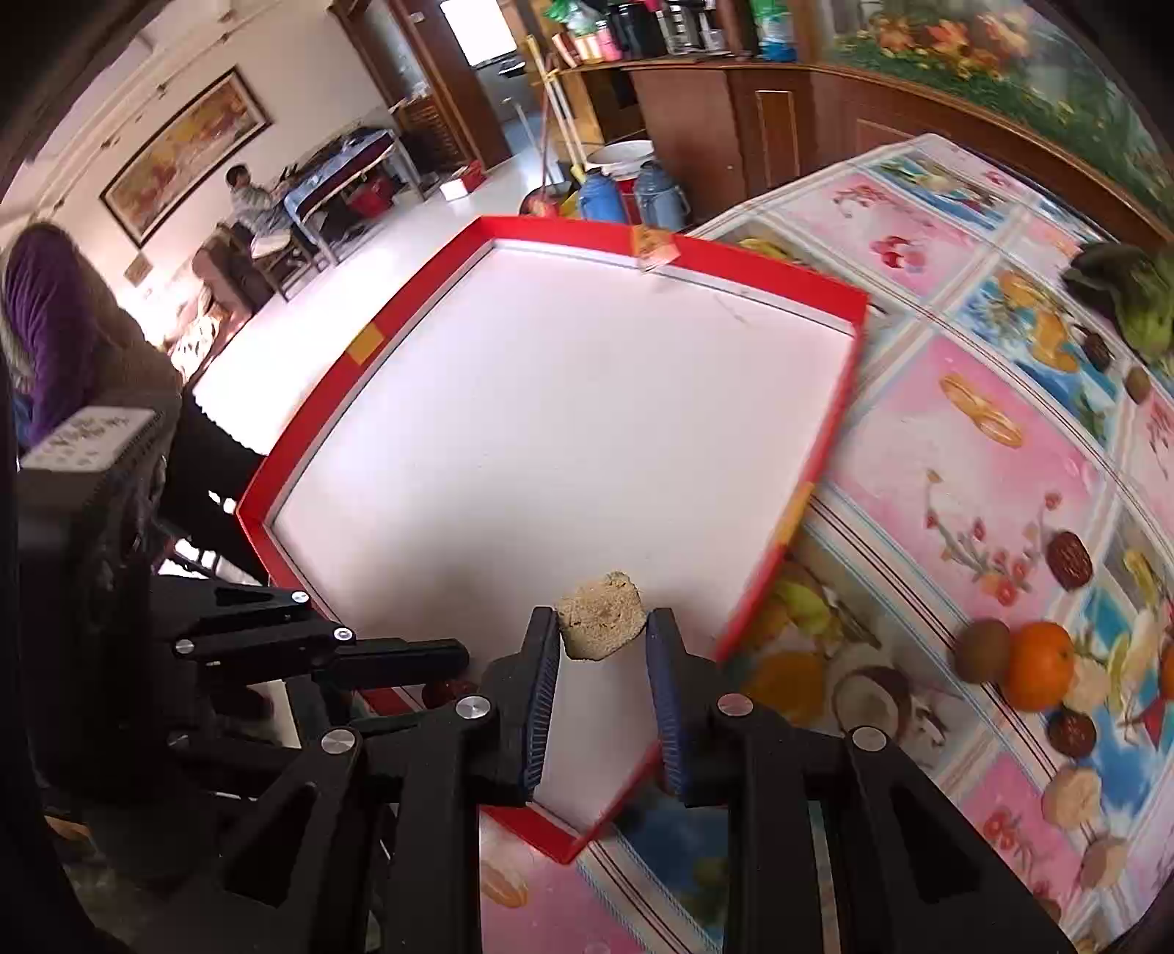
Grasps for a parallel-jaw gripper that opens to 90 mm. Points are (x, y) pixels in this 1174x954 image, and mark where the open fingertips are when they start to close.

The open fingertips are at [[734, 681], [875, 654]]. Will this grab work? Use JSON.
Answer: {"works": false, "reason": "finger_hits_object"}

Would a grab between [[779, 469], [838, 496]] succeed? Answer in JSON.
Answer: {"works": true}

